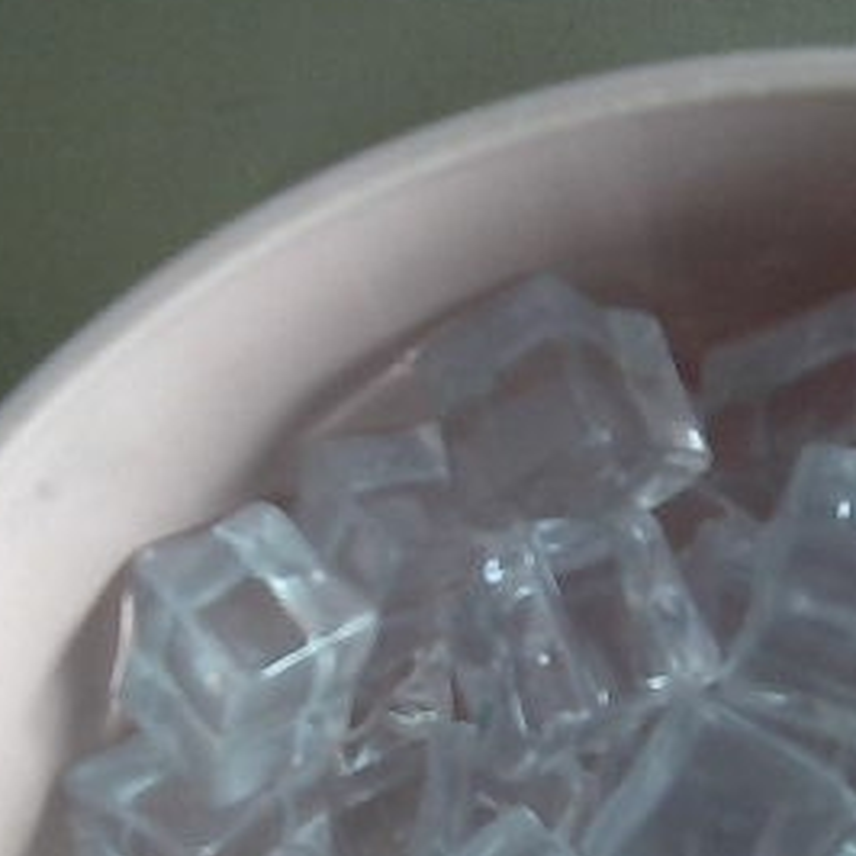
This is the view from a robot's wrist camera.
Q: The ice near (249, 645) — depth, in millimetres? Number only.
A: 165
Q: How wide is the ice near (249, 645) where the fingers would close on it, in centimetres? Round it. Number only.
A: 3
